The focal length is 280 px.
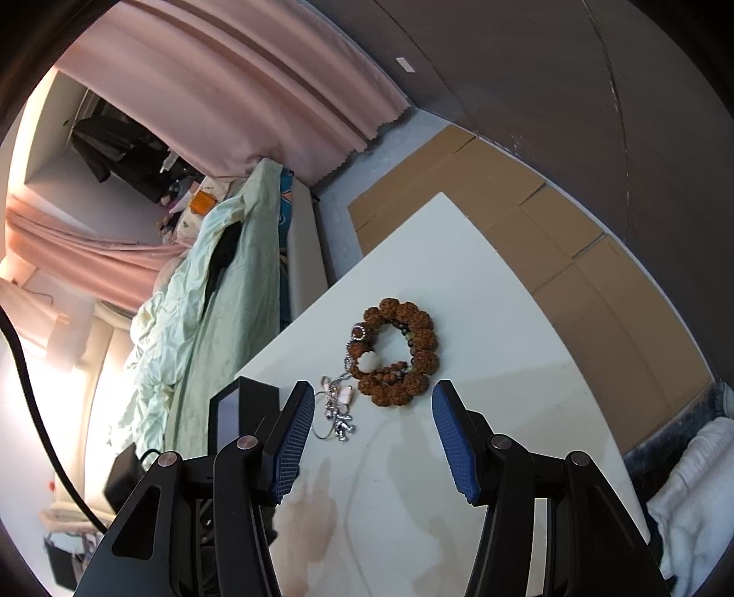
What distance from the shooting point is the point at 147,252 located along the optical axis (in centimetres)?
147.7

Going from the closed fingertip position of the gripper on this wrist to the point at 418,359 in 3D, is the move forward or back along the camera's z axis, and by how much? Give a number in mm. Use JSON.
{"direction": "forward", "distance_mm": 77}

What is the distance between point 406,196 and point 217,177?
99.3 centimetres

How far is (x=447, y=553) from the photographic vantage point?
141 millimetres

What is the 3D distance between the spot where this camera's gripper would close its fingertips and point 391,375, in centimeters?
9.5

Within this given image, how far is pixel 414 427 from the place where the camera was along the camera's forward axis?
204 mm

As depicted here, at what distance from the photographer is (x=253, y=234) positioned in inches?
30.73

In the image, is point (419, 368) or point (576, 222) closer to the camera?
point (419, 368)

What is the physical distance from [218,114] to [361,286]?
1.437m

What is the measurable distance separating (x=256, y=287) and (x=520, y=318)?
61.1cm

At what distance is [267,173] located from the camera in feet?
3.741

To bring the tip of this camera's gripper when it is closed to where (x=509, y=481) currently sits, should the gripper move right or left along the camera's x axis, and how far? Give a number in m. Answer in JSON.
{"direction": "right", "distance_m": 0.035}

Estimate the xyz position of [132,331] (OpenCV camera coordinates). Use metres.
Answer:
(-1.459, 0.095, 1.268)

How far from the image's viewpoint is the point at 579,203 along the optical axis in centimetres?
55.7

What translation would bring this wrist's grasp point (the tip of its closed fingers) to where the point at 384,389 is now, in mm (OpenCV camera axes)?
(9, 22, 91)

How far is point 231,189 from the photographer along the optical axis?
1293 mm

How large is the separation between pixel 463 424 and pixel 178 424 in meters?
0.808

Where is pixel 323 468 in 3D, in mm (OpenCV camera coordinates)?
(-47, 149, 246)

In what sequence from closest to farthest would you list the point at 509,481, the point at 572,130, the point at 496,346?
the point at 509,481
the point at 496,346
the point at 572,130

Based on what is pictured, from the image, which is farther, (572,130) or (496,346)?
(572,130)

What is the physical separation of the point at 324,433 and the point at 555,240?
2.205 feet

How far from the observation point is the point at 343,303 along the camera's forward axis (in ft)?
1.047

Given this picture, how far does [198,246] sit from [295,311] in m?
0.423

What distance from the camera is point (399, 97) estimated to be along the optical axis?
1189 millimetres

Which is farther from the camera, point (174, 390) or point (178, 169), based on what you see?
point (178, 169)

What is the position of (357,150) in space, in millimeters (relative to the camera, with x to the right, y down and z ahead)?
(-78, -914, 1377)

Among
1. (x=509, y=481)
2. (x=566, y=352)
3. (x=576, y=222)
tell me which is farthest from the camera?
(x=576, y=222)
